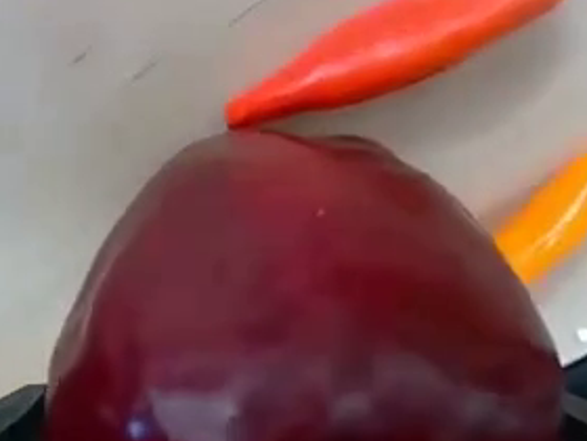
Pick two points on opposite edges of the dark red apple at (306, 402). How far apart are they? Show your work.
Physical span ≈ 6.6 cm
Edge pixels: (49, 402), (560, 402)
Apparent span = 560 − 49 = 511 px
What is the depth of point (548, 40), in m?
0.12
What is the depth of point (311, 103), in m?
0.12
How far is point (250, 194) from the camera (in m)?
0.09
